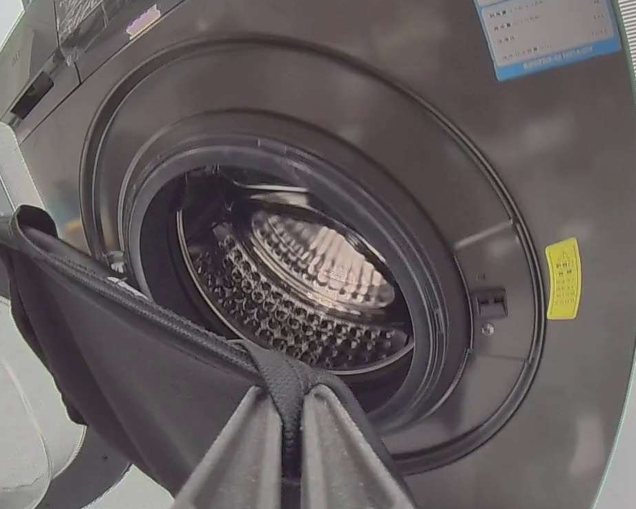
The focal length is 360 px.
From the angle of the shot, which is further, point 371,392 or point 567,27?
point 371,392

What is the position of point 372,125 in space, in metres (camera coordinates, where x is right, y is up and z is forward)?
(0.033, 0.075, 0.201)

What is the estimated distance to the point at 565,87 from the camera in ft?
0.48

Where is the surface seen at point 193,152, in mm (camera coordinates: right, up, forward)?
(-95, 77, 257)

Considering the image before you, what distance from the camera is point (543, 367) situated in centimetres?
23.5

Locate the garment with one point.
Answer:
(130,342)

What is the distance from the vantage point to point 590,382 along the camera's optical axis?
0.23 metres

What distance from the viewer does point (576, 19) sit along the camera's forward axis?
12.8 cm

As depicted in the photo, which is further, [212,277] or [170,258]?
[212,277]

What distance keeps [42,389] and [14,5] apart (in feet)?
6.16

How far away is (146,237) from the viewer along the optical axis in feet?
1.15

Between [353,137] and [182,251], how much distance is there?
1.001ft

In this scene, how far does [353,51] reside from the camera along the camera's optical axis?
177 millimetres

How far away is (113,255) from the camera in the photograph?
387 millimetres

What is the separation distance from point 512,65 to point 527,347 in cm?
18.3

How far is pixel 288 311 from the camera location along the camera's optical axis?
0.55 metres

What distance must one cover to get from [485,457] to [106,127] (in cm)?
46.2

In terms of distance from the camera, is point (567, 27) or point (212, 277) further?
point (212, 277)
